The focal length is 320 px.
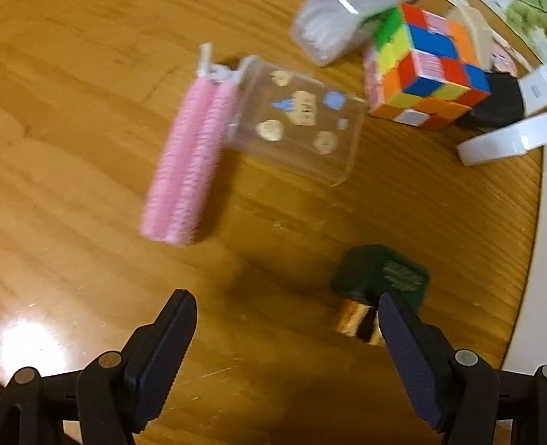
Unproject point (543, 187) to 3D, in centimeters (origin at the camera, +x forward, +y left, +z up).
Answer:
(20.1, -23.1, 2.7)

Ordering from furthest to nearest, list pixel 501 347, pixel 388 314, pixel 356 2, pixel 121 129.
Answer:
pixel 501 347, pixel 121 129, pixel 356 2, pixel 388 314

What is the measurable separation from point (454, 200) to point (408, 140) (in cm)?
5.1

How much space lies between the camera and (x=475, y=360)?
67mm

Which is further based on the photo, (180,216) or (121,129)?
(121,129)

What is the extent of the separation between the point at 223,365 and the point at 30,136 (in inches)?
6.75

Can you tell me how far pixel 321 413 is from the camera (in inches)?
6.06

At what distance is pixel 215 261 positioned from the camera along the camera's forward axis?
15.6cm

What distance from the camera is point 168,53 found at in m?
0.168

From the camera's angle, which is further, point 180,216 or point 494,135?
point 494,135

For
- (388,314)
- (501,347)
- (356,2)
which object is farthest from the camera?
(501,347)

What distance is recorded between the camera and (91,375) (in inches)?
2.56

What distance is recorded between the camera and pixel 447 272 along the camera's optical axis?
18.0 cm

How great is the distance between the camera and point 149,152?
0.519ft

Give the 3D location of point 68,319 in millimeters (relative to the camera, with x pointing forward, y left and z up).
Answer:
(137, 108, -51)

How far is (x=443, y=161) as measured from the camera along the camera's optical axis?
7.54 inches

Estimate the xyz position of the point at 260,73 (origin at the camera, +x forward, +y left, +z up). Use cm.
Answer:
(14.5, 0.7, 7.3)

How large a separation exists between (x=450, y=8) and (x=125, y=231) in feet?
1.115

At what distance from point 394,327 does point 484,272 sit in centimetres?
14.0

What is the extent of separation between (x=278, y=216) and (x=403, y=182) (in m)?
0.081

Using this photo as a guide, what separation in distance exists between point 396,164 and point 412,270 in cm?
7.8

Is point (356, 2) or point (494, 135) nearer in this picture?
point (356, 2)

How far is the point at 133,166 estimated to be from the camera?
155 millimetres
